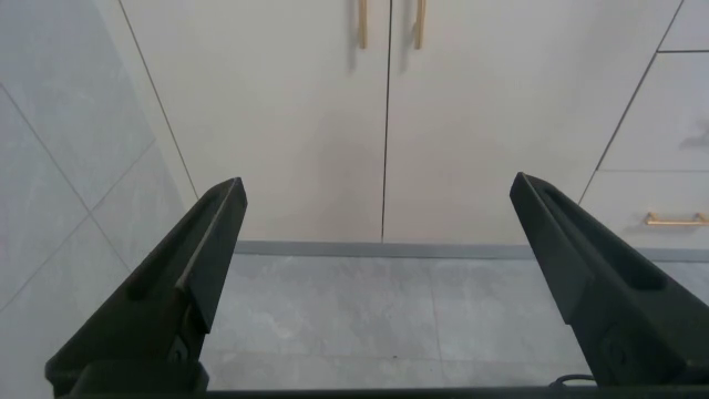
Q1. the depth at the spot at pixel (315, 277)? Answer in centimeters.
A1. 96 centimeters

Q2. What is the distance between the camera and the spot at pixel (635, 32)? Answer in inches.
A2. 22 inches

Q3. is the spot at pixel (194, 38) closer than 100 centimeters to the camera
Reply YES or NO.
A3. YES

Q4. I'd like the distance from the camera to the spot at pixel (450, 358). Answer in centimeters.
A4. 81 centimeters

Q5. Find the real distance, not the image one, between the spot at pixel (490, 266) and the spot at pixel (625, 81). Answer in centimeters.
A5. 54 centimeters

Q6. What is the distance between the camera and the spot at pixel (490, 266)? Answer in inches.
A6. 38 inches

